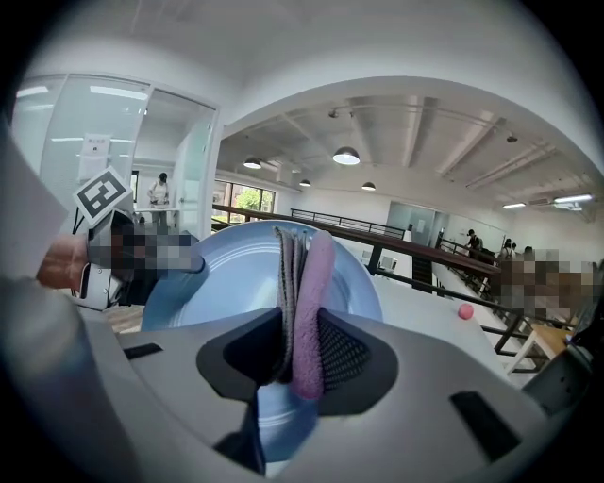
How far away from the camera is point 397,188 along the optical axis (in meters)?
5.118

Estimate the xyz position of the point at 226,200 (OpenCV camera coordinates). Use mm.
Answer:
(-3177, -1655, 5450)

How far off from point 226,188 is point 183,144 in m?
3.727

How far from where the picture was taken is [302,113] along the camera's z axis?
294.7 centimetres

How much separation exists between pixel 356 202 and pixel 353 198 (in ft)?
0.711

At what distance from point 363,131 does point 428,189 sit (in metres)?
3.534

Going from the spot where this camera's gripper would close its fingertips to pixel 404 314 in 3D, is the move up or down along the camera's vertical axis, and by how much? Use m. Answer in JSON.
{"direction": "down", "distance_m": 0.247}

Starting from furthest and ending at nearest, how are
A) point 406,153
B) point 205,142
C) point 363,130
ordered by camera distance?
1. point 406,153
2. point 363,130
3. point 205,142

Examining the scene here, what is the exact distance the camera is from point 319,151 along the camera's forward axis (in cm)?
509.7

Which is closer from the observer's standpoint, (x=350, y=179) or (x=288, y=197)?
(x=350, y=179)

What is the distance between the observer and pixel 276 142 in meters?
4.753

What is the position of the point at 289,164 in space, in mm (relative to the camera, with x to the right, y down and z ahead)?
(-513, -2840, 4990)

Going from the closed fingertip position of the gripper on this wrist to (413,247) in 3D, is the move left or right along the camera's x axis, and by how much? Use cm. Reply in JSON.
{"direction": "right", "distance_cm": 67.6}

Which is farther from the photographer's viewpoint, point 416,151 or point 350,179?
point 350,179

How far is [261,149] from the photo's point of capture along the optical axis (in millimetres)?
4962

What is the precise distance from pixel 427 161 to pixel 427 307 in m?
6.119

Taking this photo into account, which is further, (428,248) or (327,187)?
(327,187)

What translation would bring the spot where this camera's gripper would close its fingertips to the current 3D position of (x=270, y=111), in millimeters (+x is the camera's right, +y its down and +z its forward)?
(-368, -1535, 1191)

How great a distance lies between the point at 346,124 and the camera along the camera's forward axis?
3205 millimetres

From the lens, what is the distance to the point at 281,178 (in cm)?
493.6

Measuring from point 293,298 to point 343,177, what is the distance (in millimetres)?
6940

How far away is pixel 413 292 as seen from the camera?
63.3 cm

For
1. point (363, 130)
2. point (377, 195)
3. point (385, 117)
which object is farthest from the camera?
point (377, 195)

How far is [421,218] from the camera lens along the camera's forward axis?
492.4 cm

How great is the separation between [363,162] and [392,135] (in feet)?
6.822

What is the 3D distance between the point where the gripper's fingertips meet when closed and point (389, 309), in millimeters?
575

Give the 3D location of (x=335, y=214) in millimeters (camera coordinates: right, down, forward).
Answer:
(1567, -1221, 6702)
